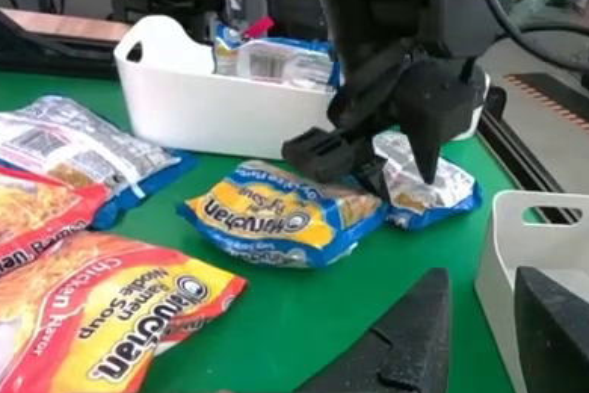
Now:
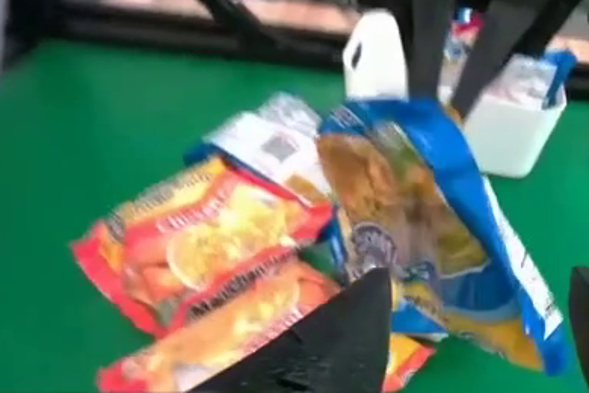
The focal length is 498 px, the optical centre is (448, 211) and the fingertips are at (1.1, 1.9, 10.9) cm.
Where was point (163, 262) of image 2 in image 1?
out of view
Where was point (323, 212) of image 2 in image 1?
[96, 196]
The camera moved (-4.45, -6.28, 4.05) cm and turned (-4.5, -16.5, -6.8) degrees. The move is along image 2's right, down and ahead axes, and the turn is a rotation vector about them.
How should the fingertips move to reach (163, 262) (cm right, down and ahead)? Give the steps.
In image 1: out of view, so can't triangulate
Depth by eye ≈ 28.8 cm
Right of the camera = (x - centre x) · depth / focal length = (163 - 448) · 28.8 / 498 = -16.5 cm
Down from the camera = (y - centre y) · depth / focal length = (262 - 211) · 28.8 / 498 = 2.9 cm
Offset = (right, down, depth) - fingertips = (-16.5, 2.9, 28.8) - (1.1, 1.9, 10.9) = (-17.6, 1.0, 17.9) cm
Between the fingers? no
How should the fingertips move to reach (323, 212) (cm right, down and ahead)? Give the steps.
In image 1: (96, 196)
Lens distortion: small
With the camera's turn undone = (96, 196) rotated by (4.5, 16.5, 6.8) degrees = (283, 133)
Disparity in y = 133 - 212 = -79 px
Pixels from centre = 133 - 211 = -78 px
Depth = (focal length · move down - pixels from centre · move ahead) / disparity = (498 · (-6.28) - (-78) · 4.05) / (-79) = (-3127.44 - (-315.9)) / (-79) = -2811.54 / (-79) = 35.6 cm
Right of the camera = (x - centre x) · depth / focal length = (323 - 448) · 35.6 / 498 = -8.9 cm
Down from the camera = (y - centre y) · depth / focal length = (212 - 211) · 35.6 / 498 = 0.1 cm
Offset = (right, down, depth) - fingertips = (-8.9, 0.1, 35.6) - (1.1, 1.9, 10.9) = (-10.0, -1.8, 24.7) cm
Between the fingers? no
